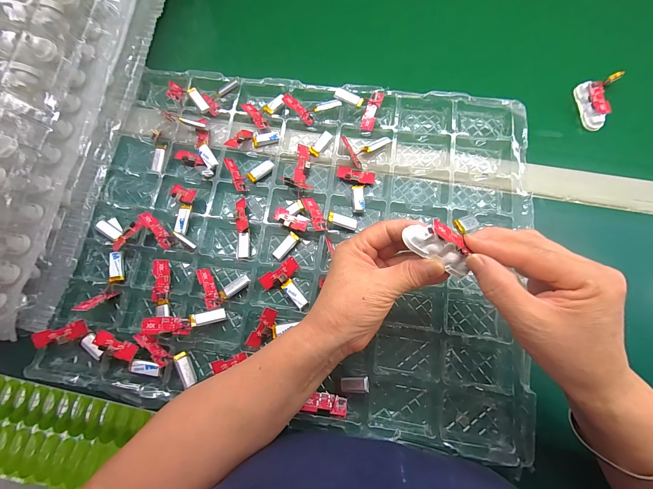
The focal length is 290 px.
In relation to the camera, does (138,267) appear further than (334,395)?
Yes

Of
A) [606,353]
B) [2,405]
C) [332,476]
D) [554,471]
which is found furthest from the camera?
[2,405]

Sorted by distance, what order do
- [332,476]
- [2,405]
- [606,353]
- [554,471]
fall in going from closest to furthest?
[606,353] < [332,476] < [554,471] < [2,405]

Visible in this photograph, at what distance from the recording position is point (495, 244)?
203 millimetres

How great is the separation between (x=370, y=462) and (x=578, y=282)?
0.192m

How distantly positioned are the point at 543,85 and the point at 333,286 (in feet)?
2.471

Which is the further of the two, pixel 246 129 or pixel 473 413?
pixel 246 129

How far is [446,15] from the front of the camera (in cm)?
66.6

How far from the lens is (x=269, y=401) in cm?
22.9

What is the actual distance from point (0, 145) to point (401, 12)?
0.767 m

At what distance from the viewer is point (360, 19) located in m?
0.693

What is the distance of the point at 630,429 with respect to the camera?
182 mm

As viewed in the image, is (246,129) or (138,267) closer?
(138,267)

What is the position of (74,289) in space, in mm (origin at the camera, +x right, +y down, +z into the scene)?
(-271, 49, 316)

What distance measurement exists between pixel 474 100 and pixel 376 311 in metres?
0.287

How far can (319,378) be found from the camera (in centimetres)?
24.5

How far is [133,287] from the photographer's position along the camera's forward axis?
0.309m

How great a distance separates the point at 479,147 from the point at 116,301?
0.440 metres

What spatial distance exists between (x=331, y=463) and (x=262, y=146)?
325 millimetres

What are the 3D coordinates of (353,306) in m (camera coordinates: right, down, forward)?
(0.020, 0.047, 0.221)

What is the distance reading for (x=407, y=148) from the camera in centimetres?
34.9

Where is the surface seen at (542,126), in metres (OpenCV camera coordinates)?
(0.517, -0.284, 0.703)

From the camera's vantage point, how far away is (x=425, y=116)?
35.2 cm
